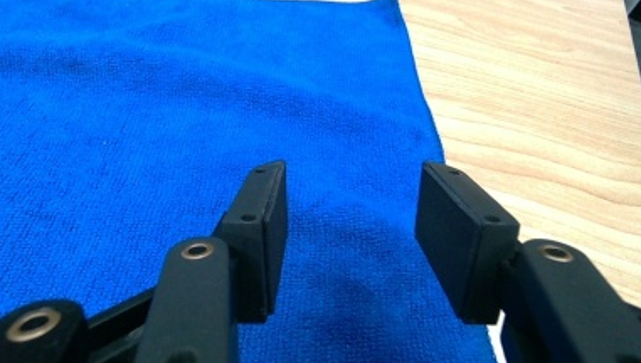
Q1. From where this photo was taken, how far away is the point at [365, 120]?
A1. 0.190 m

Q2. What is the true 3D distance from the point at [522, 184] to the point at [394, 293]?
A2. 0.088 m

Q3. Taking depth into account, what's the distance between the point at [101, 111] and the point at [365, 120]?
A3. 0.133 m

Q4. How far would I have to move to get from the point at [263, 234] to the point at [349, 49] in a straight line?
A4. 0.176 m

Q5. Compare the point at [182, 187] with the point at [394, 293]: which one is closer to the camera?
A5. the point at [394, 293]

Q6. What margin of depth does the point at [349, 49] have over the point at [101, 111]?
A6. 0.040 m

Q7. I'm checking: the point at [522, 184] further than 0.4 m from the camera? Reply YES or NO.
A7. NO

